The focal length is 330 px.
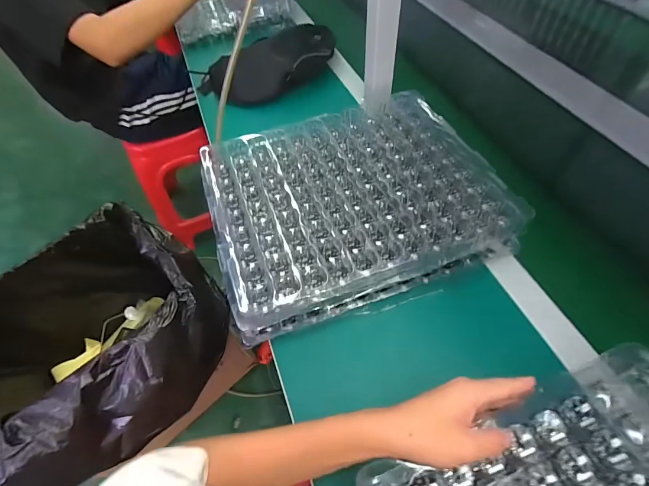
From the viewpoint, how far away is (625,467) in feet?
0.902

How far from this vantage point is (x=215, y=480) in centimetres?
25.8

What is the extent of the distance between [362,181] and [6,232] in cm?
185.6

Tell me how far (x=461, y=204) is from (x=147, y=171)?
0.962 metres

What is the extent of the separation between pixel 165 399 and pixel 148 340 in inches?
5.59

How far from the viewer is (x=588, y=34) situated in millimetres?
900

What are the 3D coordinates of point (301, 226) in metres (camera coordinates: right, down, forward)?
(-0.030, -0.022, 0.434)

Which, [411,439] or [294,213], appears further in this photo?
[294,213]

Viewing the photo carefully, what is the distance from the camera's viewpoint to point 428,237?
411 mm

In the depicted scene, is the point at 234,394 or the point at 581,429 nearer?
the point at 581,429

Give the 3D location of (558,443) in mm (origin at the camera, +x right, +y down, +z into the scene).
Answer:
(206, 177, 293)

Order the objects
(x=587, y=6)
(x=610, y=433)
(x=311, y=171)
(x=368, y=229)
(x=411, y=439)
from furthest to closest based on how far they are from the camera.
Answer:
(x=587, y=6)
(x=311, y=171)
(x=368, y=229)
(x=610, y=433)
(x=411, y=439)

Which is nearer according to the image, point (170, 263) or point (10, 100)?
point (170, 263)

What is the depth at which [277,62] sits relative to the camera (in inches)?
25.94

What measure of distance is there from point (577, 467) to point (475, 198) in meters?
0.294

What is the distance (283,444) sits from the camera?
26.9 centimetres

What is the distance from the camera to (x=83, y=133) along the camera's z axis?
1.601m

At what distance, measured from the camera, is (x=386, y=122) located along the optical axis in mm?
533

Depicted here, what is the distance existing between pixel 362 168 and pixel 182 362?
48.5cm

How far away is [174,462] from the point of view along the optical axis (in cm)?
25.6

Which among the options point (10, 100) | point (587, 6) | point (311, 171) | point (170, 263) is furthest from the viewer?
point (10, 100)

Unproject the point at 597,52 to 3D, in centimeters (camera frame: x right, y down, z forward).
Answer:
(70.5, -49.2, 88.7)

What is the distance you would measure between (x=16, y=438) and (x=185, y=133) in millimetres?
825
